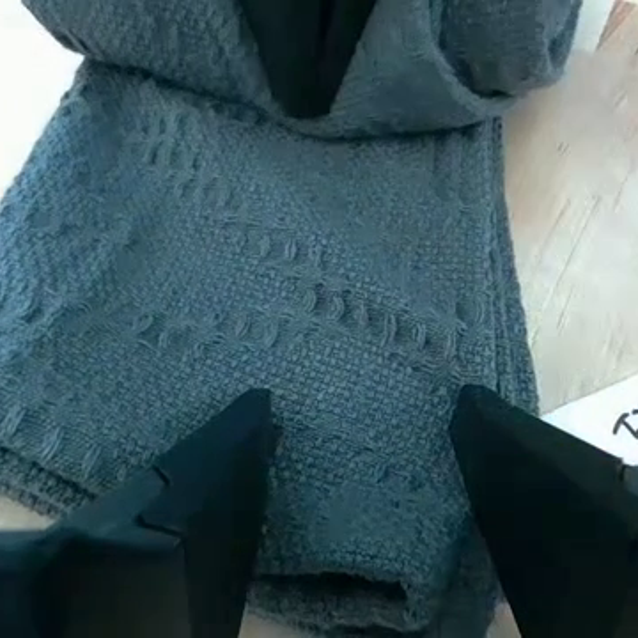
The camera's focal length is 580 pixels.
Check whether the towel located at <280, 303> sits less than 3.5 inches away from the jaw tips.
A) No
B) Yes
B
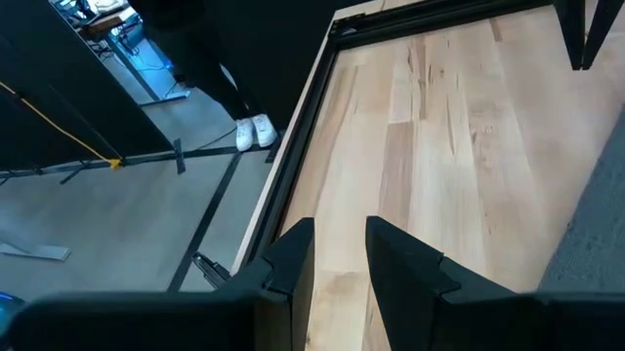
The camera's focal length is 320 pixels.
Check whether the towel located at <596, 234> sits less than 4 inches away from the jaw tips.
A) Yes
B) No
B
